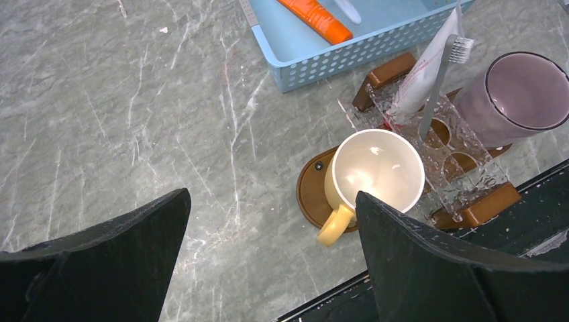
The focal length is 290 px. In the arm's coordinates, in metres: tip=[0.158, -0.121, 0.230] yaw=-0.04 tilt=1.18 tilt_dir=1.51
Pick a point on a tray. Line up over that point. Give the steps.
Tray: pixel (310, 194)
Where the gripper would land: (271, 228)
Error right in the picture ≈ 0.046 m
Error up in the picture ≈ 0.037 m
Picture right, in the arm's axes = (cos(yaw), sin(yaw)) = (cos(-0.04), sin(-0.04)) = (0.999, -0.040)
Picture up, in the arm's axes = (-sin(yaw), cos(yaw)) = (0.040, 0.999)
Move = error right × picture right + error up × picture up = 0.046 × (0.999, -0.040) + 0.037 × (0.040, 0.999) = (0.047, 0.035) m
New position = tip + move = (0.158, -0.121) + (0.047, 0.035) = (0.205, -0.086) m
Length of the move = √(0.047² + 0.035²) = 0.059 m
Already lined up (within 0.02 m)? 0.059 ≥ 0.02, so no
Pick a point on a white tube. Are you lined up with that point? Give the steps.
White tube: pixel (419, 74)
Where the gripper would land: (271, 228)
Error right in the picture ≈ 0.136 m
Error up in the picture ≈ 0.133 m
Picture right, in the arm's axes = (cos(yaw), sin(yaw)) = (cos(-0.04), sin(-0.04)) = (0.999, -0.040)
Picture up, in the arm's axes = (-sin(yaw), cos(yaw)) = (0.040, 0.999)
Move = error right × picture right + error up × picture up = 0.136 × (0.999, -0.040) + 0.133 × (0.040, 0.999) = (0.141, 0.127) m
New position = tip + move = (0.158, -0.121) + (0.141, 0.127) = (0.299, 0.006) m
Length of the move = √(0.141² + 0.127²) = 0.190 m
Lined up (within 0.02 m)? 0.190 ≥ 0.02, so no
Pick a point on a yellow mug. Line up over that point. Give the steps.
Yellow mug: pixel (376, 168)
Where the gripper would land: (271, 228)
Error right in the picture ≈ 0.113 m
Error up in the picture ≈ 0.061 m
Picture right, in the arm's axes = (cos(yaw), sin(yaw)) = (cos(-0.04), sin(-0.04)) = (0.999, -0.040)
Picture up, in the arm's axes = (-sin(yaw), cos(yaw)) = (0.040, 0.999)
Move = error right × picture right + error up × picture up = 0.113 × (0.999, -0.040) + 0.061 × (0.040, 0.999) = (0.115, 0.056) m
New position = tip + move = (0.158, -0.121) + (0.115, 0.056) = (0.273, -0.065) m
Length of the move = √(0.115² + 0.056²) = 0.128 m
Already lined up (within 0.02 m)? 0.128 ≥ 0.02, so no
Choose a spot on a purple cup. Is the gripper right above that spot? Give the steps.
Purple cup: pixel (520, 94)
Where the gripper would land: (271, 228)
Error right in the picture ≈ 0.293 m
Error up in the picture ≈ 0.153 m
Picture right, in the arm's axes = (cos(yaw), sin(yaw)) = (cos(-0.04), sin(-0.04)) = (0.999, -0.040)
Picture up, in the arm's axes = (-sin(yaw), cos(yaw)) = (0.040, 0.999)
Move = error right × picture right + error up × picture up = 0.293 × (0.999, -0.040) + 0.153 × (0.040, 0.999) = (0.299, 0.141) m
New position = tip + move = (0.158, -0.121) + (0.299, 0.141) = (0.457, 0.020) m
Length of the move = √(0.299² + 0.141²) = 0.331 m
Lined up (within 0.02 m)? 0.331 ≥ 0.02, so no
